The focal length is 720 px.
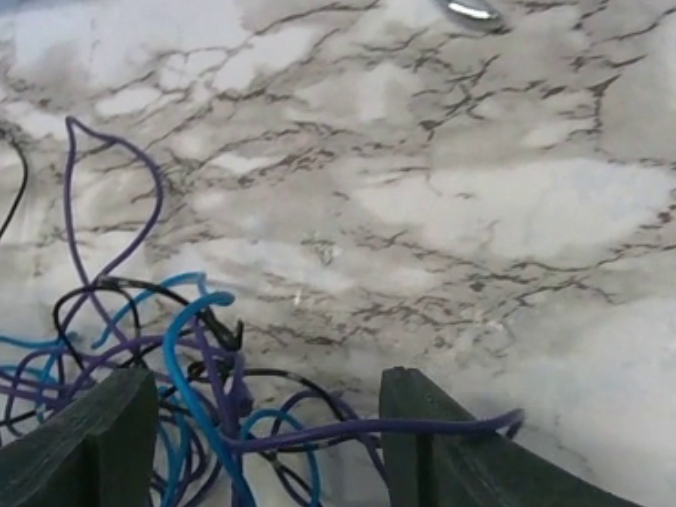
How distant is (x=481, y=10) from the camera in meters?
0.19

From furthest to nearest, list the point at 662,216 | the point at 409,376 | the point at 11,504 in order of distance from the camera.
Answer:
the point at 662,216 > the point at 409,376 > the point at 11,504

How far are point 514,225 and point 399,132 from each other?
0.131 feet

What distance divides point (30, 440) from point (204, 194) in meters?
0.12

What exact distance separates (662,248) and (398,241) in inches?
2.44

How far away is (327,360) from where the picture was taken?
188 millimetres

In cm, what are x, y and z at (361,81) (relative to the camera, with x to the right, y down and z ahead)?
(0.6, -4.7, 20.1)

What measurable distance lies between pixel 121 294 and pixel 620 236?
0.14 meters

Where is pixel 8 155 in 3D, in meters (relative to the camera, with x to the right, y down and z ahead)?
(-0.114, -0.034, 0.241)

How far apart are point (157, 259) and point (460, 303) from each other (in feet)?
0.30

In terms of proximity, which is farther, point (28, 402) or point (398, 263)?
point (28, 402)

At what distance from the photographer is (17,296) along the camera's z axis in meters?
0.23

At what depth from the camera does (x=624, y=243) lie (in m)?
0.17

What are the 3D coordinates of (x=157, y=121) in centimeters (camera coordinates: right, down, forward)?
(-5.6, -4.1, 22.2)

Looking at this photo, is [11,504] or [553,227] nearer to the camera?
[11,504]

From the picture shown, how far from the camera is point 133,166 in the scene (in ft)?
0.73

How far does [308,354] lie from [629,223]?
0.278 feet

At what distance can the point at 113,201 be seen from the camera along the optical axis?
0.727 ft

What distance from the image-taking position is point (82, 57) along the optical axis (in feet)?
0.78

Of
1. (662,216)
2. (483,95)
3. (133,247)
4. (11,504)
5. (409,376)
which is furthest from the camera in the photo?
(133,247)

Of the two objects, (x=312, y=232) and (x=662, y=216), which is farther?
(x=312, y=232)

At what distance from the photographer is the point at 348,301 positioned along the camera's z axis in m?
0.19

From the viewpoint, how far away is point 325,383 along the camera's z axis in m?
0.19
